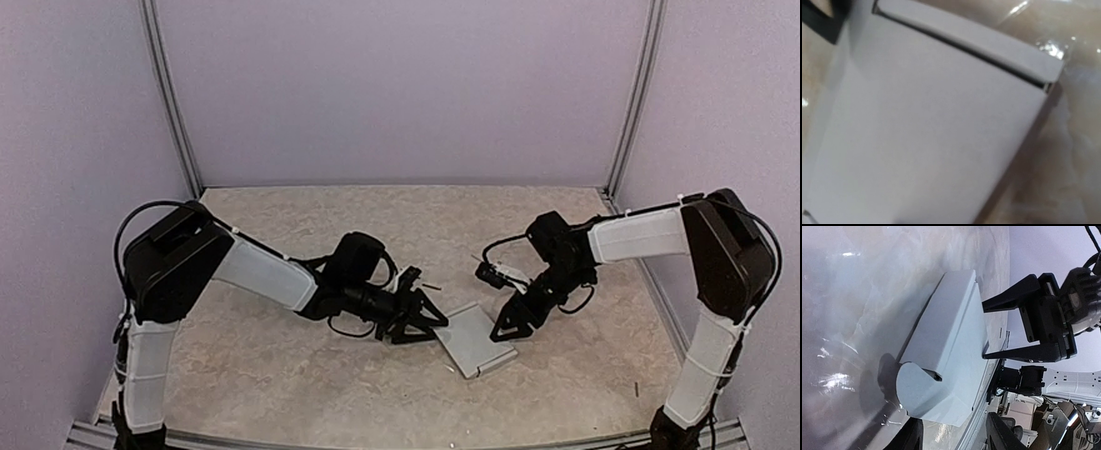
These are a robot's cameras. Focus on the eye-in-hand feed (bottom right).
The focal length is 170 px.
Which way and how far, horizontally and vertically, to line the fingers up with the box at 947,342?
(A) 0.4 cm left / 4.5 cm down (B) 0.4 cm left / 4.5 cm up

(B)

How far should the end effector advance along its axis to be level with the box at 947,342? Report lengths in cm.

1.7 cm

